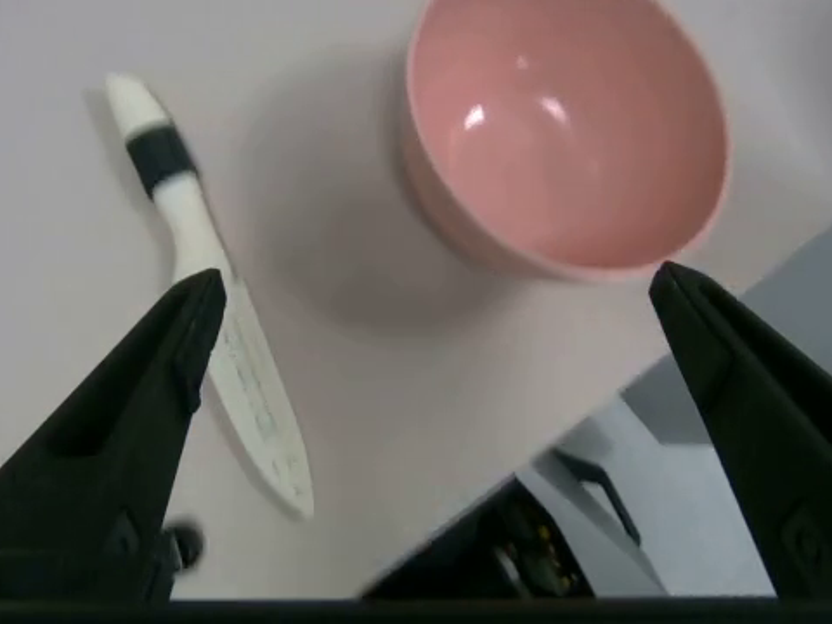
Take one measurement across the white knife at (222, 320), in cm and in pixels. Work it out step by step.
Actual span ≈ 20.4 cm
Edges: (130, 77), (295, 509)
Span in the image = √((295 − 130)² + (509 − 77)²) = 462 px
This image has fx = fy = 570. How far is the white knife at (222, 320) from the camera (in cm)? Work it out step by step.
Distance = focal length × actual span / span in the image = 570 × 20.4 / 462 = 25.2 cm
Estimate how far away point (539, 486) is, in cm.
86.0
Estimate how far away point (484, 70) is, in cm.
28.2
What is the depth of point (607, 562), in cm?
86.4
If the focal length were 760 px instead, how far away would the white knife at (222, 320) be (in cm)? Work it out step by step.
Distance = focal length × actual span / span in the image = 760 × 20.4 / 462 = 33.6 cm
